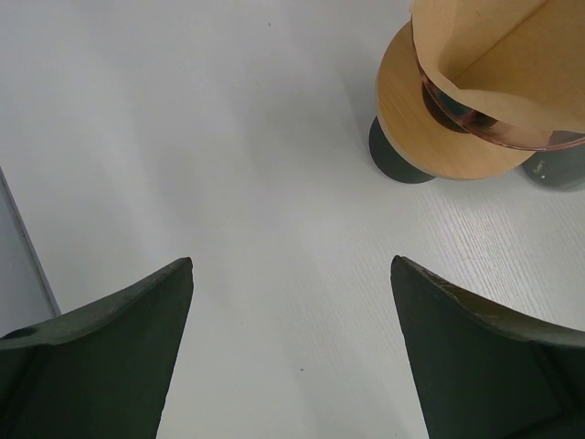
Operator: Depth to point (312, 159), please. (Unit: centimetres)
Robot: Approximately 37.7 cm.
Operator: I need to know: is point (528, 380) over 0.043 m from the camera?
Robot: Yes.
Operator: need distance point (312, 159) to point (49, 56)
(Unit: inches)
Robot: Approximately 12.3 in.
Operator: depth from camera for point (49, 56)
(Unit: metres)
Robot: Approximately 0.392 m.
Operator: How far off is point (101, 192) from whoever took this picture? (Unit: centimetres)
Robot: Approximately 38.5 cm.
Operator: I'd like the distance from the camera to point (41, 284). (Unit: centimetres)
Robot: Approximately 38.6 cm.
